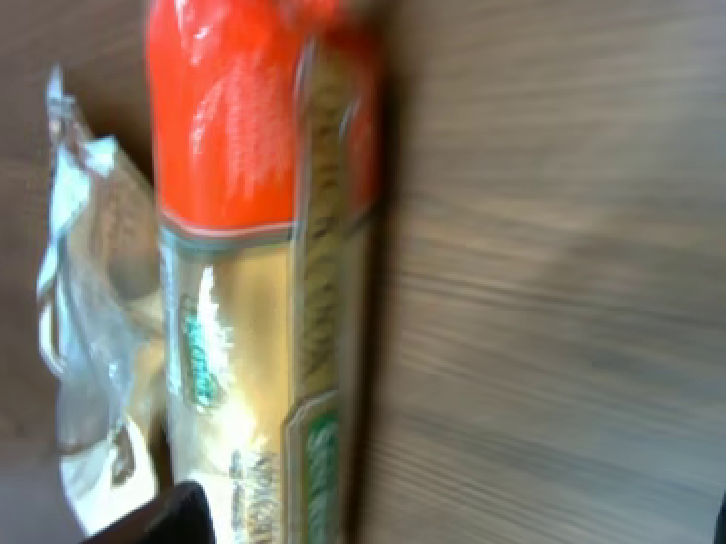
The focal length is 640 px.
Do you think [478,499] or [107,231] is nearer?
[478,499]

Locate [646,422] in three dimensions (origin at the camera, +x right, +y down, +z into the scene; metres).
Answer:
(0.077, 0.041, 0.164)

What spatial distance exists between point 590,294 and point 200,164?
10.3 cm

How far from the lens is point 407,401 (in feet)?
0.709

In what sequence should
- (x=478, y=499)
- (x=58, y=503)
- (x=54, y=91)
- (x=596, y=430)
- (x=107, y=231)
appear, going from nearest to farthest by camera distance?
(x=596, y=430), (x=478, y=499), (x=107, y=231), (x=54, y=91), (x=58, y=503)

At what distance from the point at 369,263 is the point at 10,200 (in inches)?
9.30

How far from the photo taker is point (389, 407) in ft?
0.729

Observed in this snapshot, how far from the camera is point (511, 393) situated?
189 mm

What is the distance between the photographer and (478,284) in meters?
0.188

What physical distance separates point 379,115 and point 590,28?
68mm

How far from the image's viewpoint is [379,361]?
220 mm

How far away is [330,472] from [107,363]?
0.105 meters

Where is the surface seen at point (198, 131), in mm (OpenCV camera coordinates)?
(-36, -32, 152)

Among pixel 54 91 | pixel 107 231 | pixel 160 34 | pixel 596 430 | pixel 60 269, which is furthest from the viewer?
pixel 54 91

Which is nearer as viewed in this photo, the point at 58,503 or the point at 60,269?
the point at 60,269

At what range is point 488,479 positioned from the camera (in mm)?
203

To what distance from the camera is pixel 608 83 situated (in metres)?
0.150

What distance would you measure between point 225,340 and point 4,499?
1.280 feet

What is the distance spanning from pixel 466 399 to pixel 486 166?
0.074 m

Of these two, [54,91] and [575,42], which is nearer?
[575,42]

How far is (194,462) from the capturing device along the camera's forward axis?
0.197 meters

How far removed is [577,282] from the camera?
0.549 ft

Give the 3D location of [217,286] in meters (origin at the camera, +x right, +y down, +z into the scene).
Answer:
(-0.036, 0.004, 0.170)
